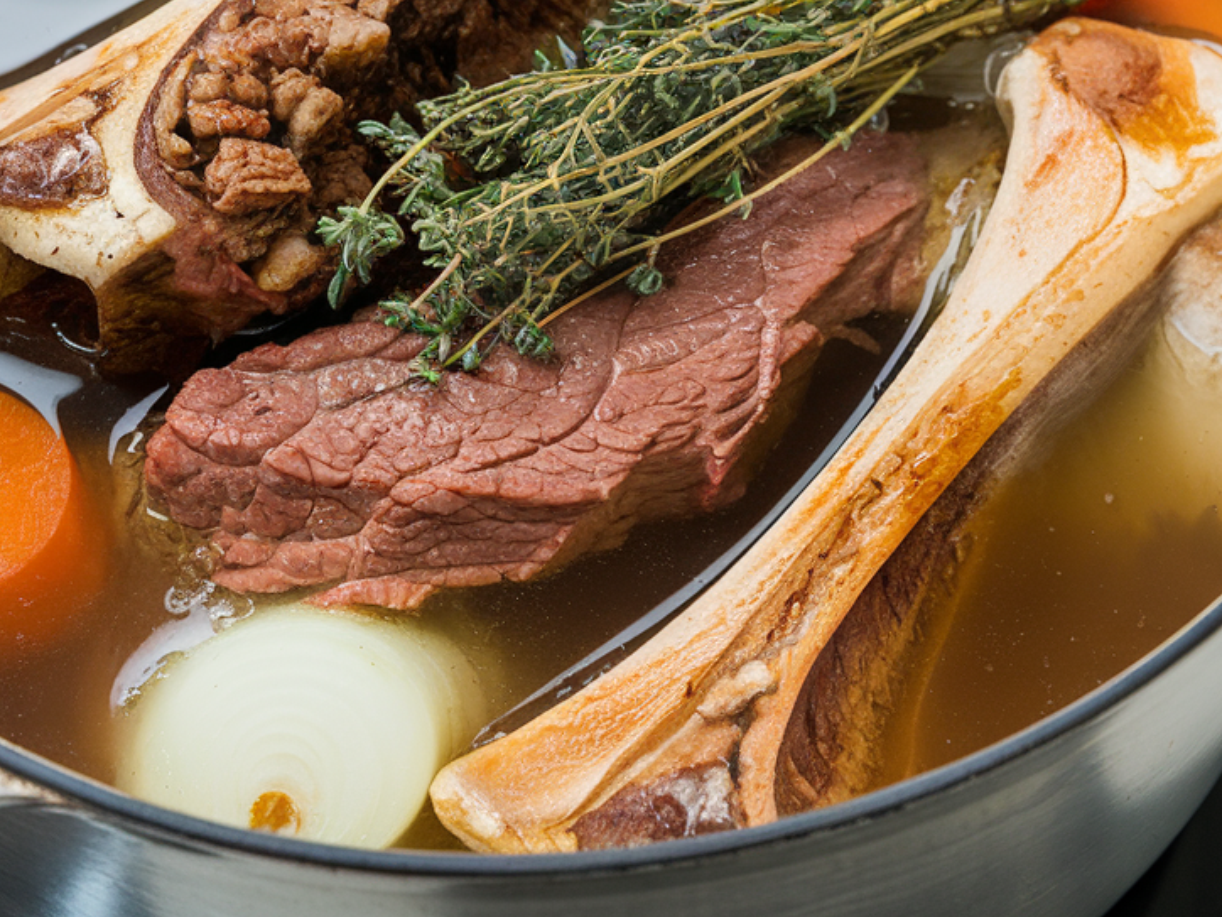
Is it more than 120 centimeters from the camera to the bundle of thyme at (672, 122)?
No
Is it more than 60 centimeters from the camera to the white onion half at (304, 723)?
No
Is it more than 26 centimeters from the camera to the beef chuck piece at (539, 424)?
Yes
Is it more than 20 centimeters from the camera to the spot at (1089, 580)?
Yes
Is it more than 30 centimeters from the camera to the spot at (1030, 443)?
Yes
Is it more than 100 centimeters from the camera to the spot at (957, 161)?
No
